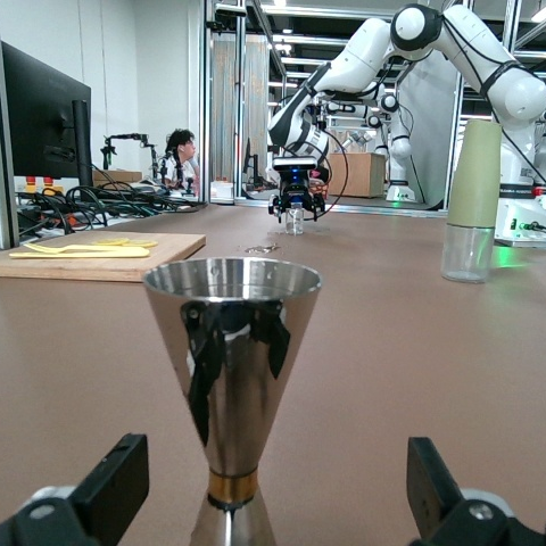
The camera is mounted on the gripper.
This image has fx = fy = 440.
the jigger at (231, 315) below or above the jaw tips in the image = above
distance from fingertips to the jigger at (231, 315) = 9 cm
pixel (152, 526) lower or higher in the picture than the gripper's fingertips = lower
